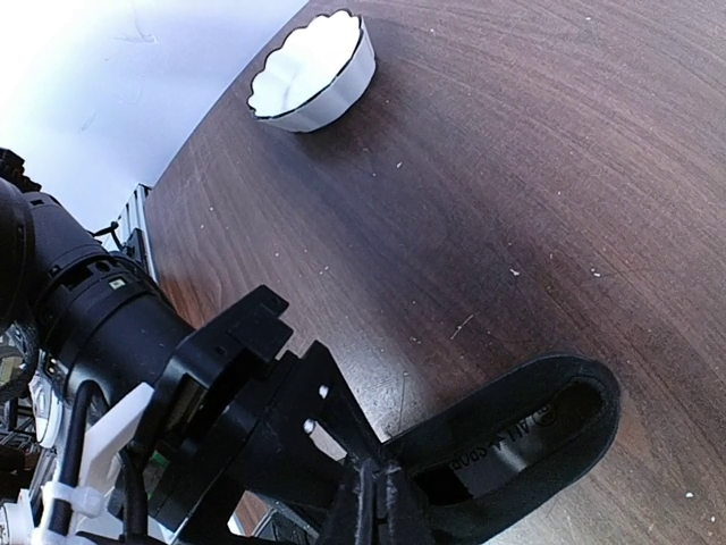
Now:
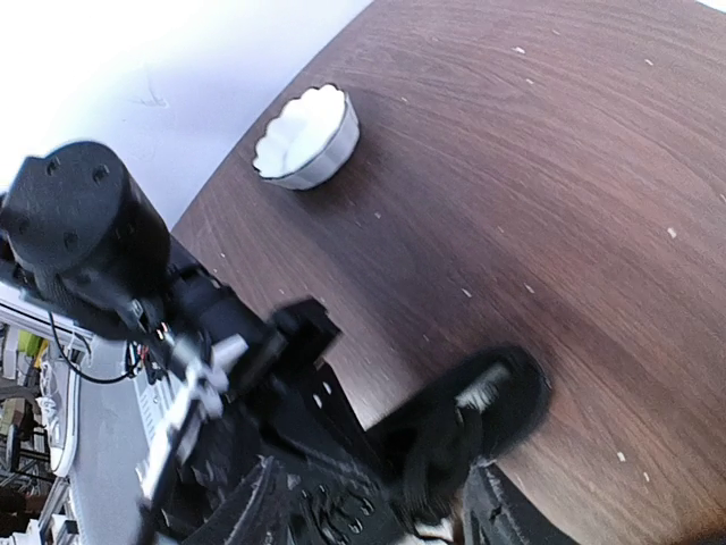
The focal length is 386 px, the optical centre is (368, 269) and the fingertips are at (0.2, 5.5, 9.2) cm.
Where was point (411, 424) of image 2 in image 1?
[439, 463]
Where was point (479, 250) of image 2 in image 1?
[531, 217]
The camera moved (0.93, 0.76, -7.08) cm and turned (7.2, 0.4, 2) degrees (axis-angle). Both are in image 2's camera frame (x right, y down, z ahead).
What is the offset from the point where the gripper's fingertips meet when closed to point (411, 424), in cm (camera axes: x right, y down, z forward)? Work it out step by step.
Same point in image 1: (439, 463)
Lens distortion: significant, but it mostly cancels in the depth
Corrected for the turn = (439, 463) rotated by (-7.2, -0.4, -2) degrees = (450, 525)
Disparity in y = 525 - 424 = 101 px
Pixels from centre = 525 - 269 = 256 px
Depth = (focal length × move down - pixels from centre × move ahead) / disparity = (386 × 0.76 - 256 × (-7.08)) / 101 = (293.36 - (-1812.48)) / 101 = 2105.84 / 101 = 20.8 cm
Right of the camera ≈ 2.4 cm
Down from the camera ≈ 8.8 cm
Offset = (right, down, depth) - fingertips = (2.4, 8.8, 20.8) - (0.2, 5.5, 9.2) = (2.2, 3.3, 11.6) cm
Is that point where the fingertips would close? no
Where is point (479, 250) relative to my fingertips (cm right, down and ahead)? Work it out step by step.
Same point in image 1: (531, 217)
Lens distortion: too large to triangulate
Depth ≈ 28.8 cm
Right of the camera ≈ 8.5 cm
Down from the camera ≈ -1.5 cm
Offset = (right, down, depth) - fingertips = (8.5, -1.5, 28.8) - (0.2, 5.5, 9.2) = (8.3, -7.0, 19.6) cm
Is that point where the fingertips would close? no
